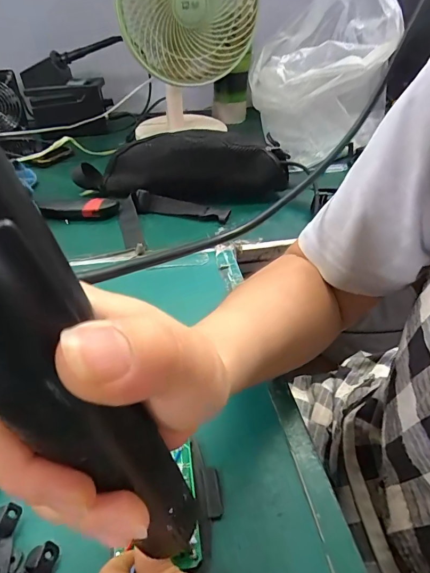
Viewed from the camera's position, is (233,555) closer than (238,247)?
Yes

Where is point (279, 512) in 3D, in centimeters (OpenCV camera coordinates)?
(4.0, 14.2, 24.4)

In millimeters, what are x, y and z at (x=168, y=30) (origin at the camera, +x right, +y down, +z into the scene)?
(-75, -408, 561)

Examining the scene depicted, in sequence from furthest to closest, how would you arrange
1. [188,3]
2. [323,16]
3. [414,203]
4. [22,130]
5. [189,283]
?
1. [22,130]
2. [323,16]
3. [188,3]
4. [189,283]
5. [414,203]

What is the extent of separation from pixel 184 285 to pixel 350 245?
0.212 m

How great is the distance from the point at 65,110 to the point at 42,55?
640mm

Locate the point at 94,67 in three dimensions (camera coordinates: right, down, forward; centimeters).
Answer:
(-25.8, -46.7, 74.6)

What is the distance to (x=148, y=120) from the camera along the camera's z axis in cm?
75.6

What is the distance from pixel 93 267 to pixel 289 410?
0.875ft

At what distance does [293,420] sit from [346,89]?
2.233 feet

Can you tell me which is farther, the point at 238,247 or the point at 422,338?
the point at 238,247

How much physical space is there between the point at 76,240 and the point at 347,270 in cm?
37.2

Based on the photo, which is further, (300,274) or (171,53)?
(171,53)

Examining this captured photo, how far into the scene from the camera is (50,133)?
0.748 metres

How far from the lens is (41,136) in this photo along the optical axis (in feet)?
2.446

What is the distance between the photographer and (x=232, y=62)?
2.023ft

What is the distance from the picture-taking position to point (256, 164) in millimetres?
533

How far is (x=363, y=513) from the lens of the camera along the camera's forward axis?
1.140 ft

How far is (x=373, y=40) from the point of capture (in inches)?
24.49

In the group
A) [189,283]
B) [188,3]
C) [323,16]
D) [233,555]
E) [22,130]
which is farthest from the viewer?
[22,130]

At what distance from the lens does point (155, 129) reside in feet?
2.480

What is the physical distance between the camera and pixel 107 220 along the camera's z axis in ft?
1.684

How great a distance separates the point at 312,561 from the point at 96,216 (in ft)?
1.455
